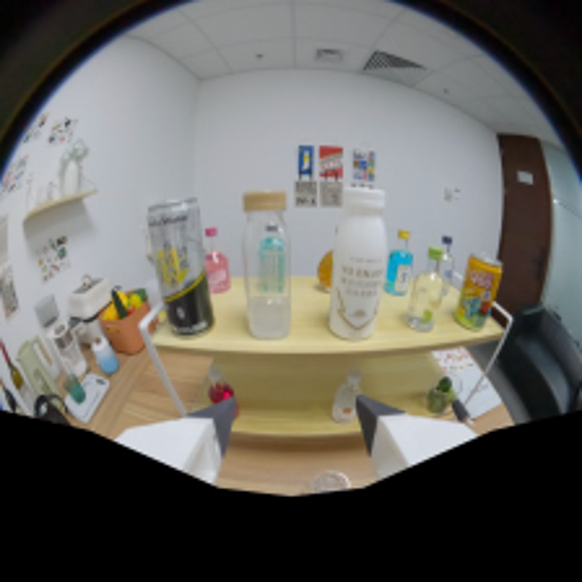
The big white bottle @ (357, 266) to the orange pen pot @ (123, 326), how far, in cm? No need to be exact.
73 cm
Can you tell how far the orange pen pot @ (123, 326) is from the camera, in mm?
Roughly 581 mm.
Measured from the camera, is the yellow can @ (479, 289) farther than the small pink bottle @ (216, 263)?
No.
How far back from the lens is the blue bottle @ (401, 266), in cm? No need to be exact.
The camera is 30 cm from the blue bottle @ (401, 266).
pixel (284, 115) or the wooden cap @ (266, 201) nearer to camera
That would be the wooden cap @ (266, 201).
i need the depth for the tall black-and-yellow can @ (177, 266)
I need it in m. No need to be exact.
About 0.19 m from the camera.
